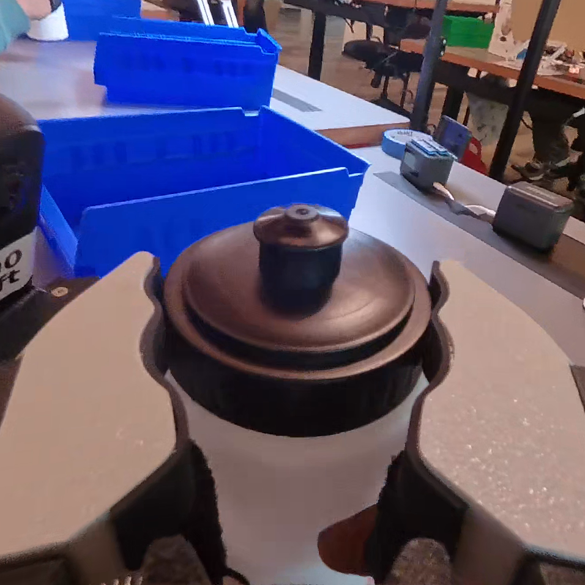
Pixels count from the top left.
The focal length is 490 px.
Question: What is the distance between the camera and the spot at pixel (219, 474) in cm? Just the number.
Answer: 28.2

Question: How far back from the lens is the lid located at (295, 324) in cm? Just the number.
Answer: 10.2

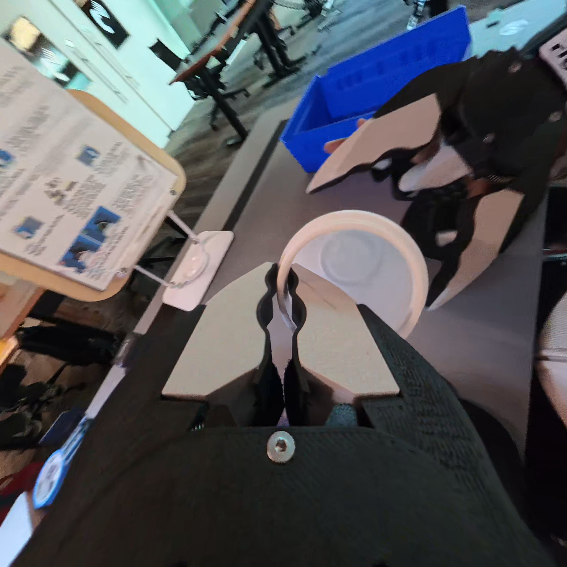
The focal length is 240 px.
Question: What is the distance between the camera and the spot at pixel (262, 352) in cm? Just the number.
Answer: 7.5

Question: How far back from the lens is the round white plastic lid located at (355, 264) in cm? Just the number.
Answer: 13.3

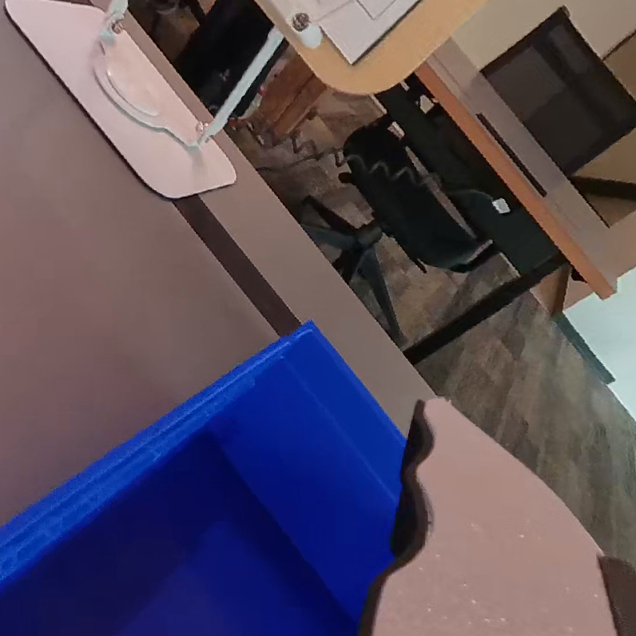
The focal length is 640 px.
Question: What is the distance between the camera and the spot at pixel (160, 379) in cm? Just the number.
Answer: 41.5

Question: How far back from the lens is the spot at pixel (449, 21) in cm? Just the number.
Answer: 52.7

